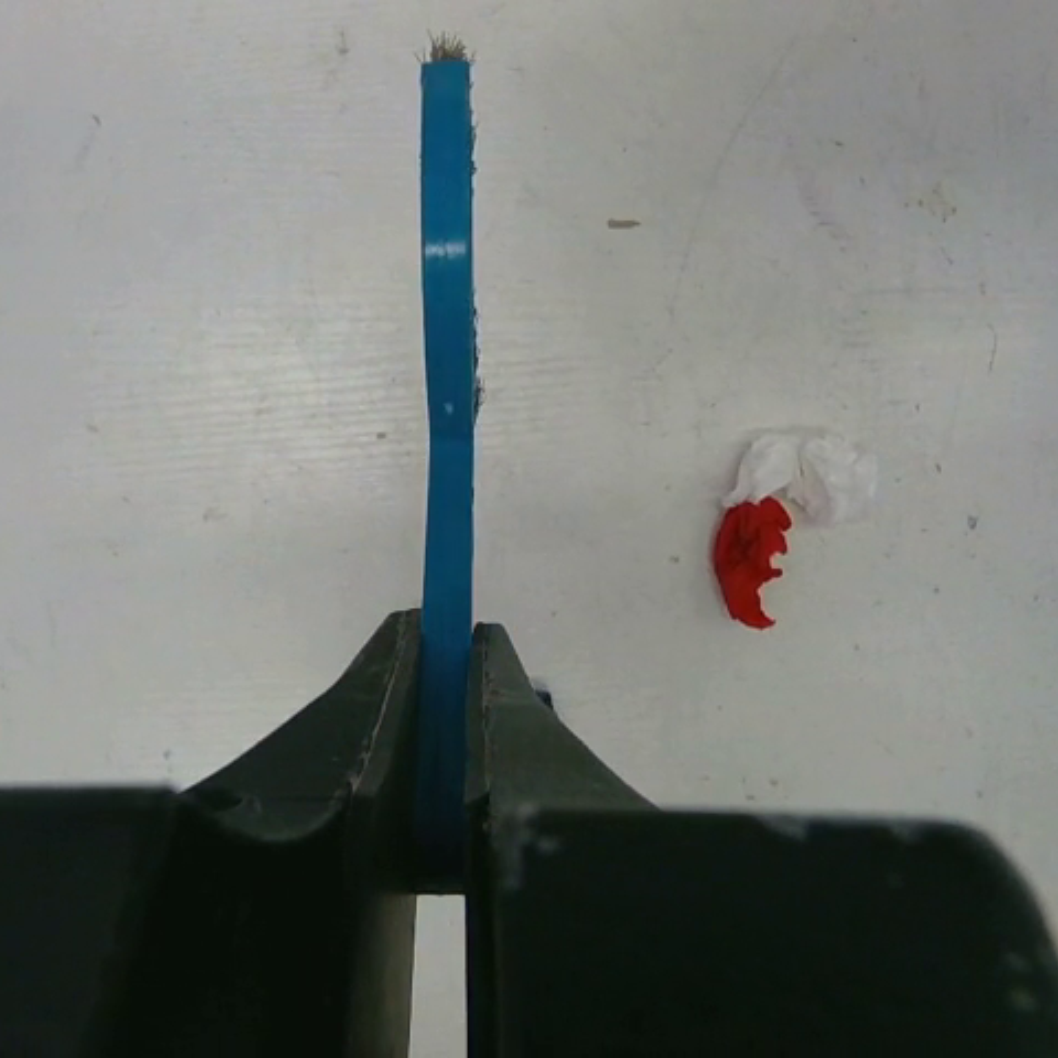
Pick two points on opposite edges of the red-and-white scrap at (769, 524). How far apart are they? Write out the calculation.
True size: about 7.5 cm
Edge pixels: (719, 585), (840, 440)
Size in the image = sqrt((840 - 719)^2 + (585 - 440)^2) = 189 px
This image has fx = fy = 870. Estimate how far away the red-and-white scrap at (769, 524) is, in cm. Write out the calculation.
Distance from the camera = focal length * true size / size in the image = 870 * 7.5 / 189 = 34.5 cm
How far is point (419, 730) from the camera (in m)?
0.120
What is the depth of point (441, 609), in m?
0.133
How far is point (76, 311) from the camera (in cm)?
32.7
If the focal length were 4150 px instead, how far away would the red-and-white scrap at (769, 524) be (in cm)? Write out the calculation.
Distance from the camera = focal length * true size / size in the image = 4150 * 7.5 / 189 = 164.7 cm
